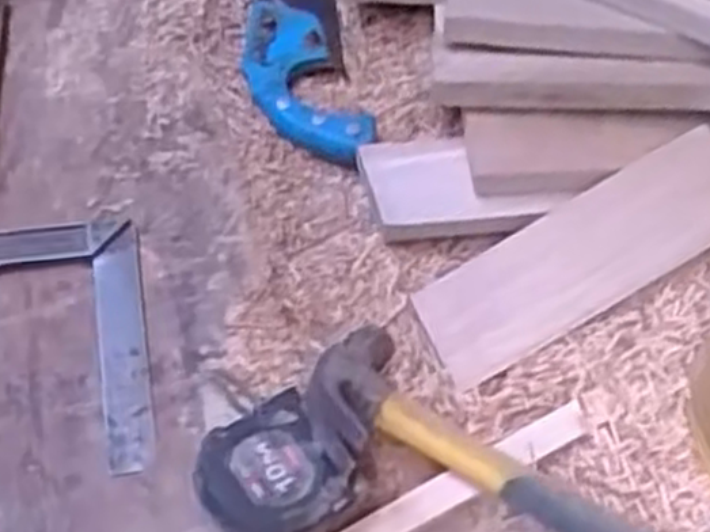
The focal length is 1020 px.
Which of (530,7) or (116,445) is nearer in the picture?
(116,445)

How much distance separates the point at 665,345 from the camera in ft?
2.16

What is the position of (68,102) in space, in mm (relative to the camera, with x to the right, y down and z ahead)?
(-219, -125, 772)

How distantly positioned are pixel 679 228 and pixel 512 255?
111 millimetres

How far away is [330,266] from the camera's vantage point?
713mm

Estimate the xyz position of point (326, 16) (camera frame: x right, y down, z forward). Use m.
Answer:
(-0.023, -0.200, 0.817)

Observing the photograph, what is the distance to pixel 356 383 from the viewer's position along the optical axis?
0.60 m

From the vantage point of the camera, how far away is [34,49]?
799 mm

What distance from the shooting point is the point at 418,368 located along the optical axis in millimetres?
656

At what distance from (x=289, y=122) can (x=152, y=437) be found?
0.27 meters

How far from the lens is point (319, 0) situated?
845mm

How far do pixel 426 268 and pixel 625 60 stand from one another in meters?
0.20

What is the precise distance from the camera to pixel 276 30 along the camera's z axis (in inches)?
32.06

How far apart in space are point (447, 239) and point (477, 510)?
196 mm

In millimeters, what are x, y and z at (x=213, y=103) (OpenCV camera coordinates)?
(-109, -125, 778)

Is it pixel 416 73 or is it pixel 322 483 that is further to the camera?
pixel 416 73

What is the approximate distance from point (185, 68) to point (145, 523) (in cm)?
37.9

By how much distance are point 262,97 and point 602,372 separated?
1.061ft

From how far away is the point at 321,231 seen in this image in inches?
28.93

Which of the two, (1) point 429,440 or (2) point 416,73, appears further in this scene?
(2) point 416,73

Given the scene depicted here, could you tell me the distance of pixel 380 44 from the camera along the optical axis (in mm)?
829
